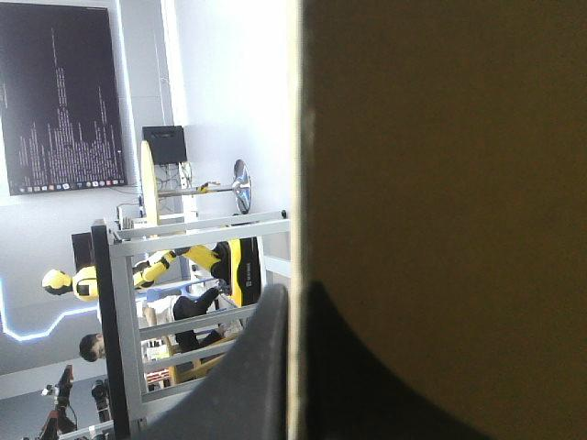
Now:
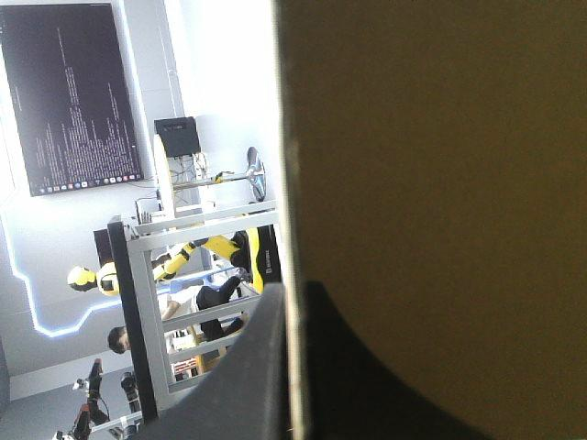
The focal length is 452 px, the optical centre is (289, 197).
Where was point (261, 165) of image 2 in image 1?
[248, 178]
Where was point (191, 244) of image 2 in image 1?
[172, 252]
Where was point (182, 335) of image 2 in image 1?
[156, 345]
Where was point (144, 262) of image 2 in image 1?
[125, 267]
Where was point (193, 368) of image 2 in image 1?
[166, 380]
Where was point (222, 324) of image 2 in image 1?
[198, 335]
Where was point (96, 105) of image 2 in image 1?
[84, 108]
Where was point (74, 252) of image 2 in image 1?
[50, 255]
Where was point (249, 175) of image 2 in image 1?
[235, 187]
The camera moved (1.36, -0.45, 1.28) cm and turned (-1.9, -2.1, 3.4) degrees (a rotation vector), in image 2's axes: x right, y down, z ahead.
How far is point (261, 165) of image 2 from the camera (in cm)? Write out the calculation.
In image 1: (248, 178)
Lens distortion: small
Without the rotation = (248, 178) rotated by (1.9, 2.1, -3.4) degrees = (263, 165)
Parallax in x = 263 - 261 = 2 px, too small to triangulate
Depth by eye: about 322.3 cm
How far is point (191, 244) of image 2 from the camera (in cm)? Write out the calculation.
In image 1: (172, 252)
Lens distortion: small
Without the rotation = (172, 252) rotated by (1.9, 2.1, -3.4) degrees = (193, 243)
Parallax in x = 193 - 191 = 2 px, too small to triangulate
Depth by eye: about 314.4 cm
